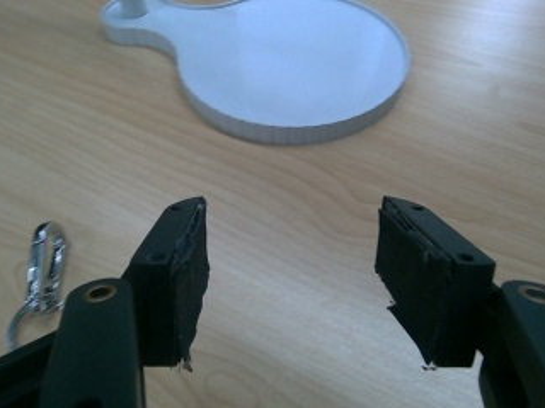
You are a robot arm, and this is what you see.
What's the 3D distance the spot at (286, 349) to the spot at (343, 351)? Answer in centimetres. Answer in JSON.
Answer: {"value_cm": 2.5}
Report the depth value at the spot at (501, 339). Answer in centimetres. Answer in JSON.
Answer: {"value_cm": 6.6}
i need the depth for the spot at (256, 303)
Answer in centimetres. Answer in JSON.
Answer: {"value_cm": 18.1}
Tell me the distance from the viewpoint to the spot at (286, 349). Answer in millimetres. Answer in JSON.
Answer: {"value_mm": 169}
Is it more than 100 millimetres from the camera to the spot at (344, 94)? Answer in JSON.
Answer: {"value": true}
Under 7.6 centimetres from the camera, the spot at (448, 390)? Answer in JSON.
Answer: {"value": false}
